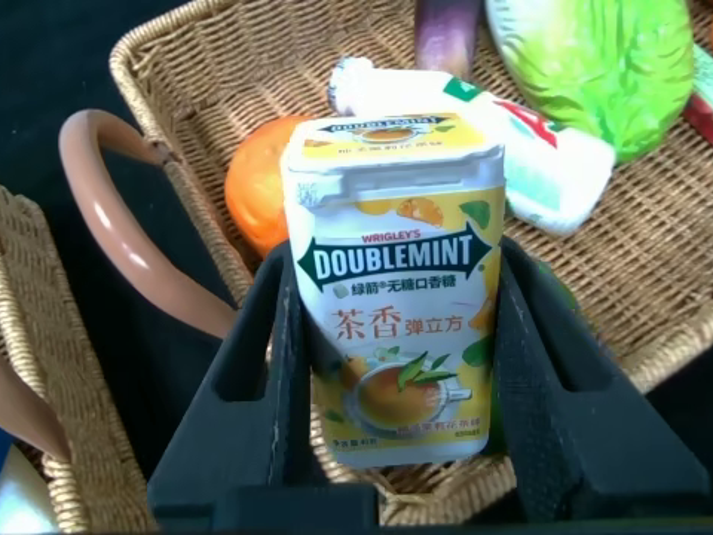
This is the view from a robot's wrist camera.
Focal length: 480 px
Tell me how far into the scene the point at (406, 98) sits, measured from the camera. Use millimeters. No need to be exact. Just the number.
228
Need the closer of the point at (176, 106) and the point at (630, 358) to the camera.
point at (630, 358)
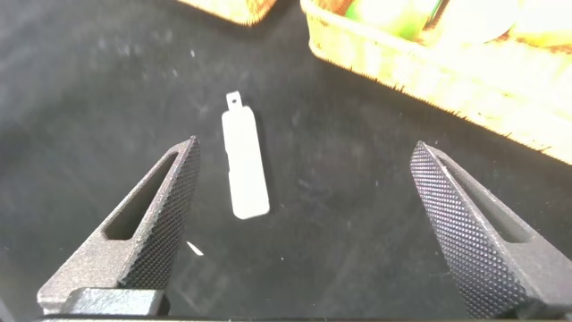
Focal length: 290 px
Tell me how far into the scene the point at (469, 284) sits, measured from the camera. Use millimeters. No need to be exact. Just the number.
87
